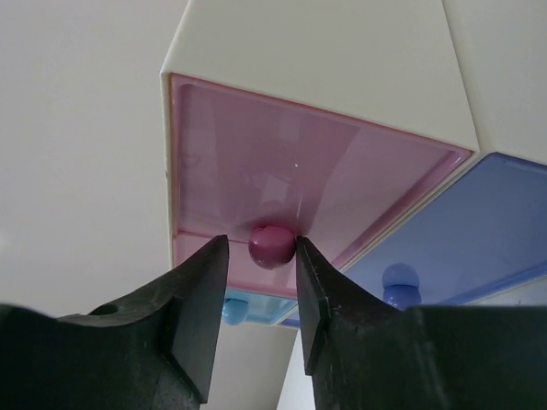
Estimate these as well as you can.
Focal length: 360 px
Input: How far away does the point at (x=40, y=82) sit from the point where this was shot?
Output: It's 47 cm away.
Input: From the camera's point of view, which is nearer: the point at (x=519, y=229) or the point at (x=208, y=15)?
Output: The nearer one is the point at (x=208, y=15).
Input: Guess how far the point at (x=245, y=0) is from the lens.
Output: Roughly 9 cm.
